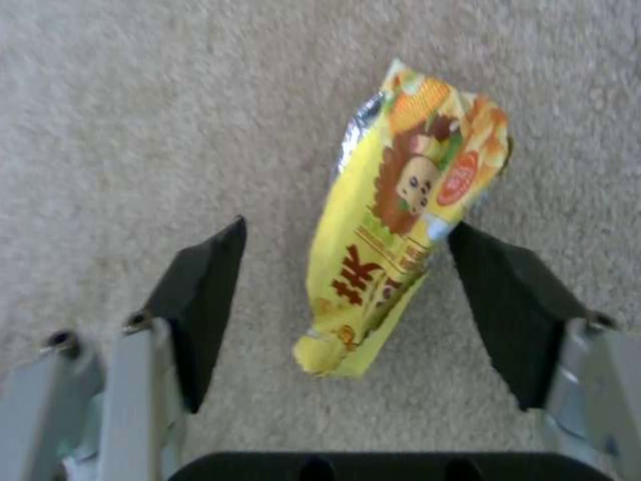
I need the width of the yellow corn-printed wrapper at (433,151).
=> Roughly 4.2 cm
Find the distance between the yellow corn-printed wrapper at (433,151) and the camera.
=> Roughly 11.8 cm
